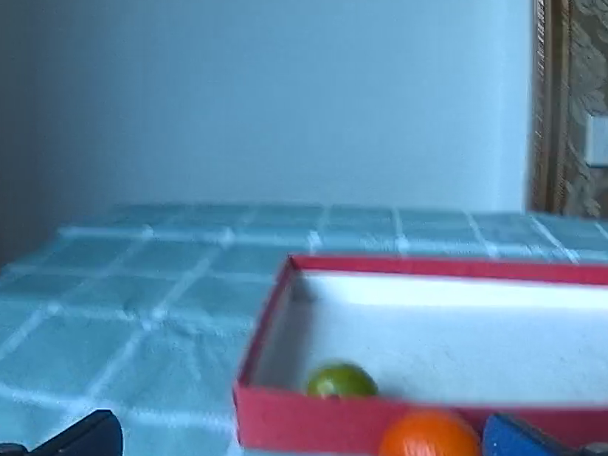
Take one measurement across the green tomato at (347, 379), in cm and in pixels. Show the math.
True span: about 3.0 cm
Opposite edges: (308, 379), (372, 379)
Span in pixels = 372 - 308 = 64 px
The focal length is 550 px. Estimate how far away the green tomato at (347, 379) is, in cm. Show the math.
Distance = focal length * true span / span in pixels = 550 * 3.0 / 64 = 25.8 cm
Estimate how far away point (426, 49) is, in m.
0.866
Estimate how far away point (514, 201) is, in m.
0.926
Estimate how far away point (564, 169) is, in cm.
88.8
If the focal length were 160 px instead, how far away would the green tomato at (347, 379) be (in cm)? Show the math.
Distance = focal length * true span / span in pixels = 160 * 3.0 / 64 = 7.5 cm
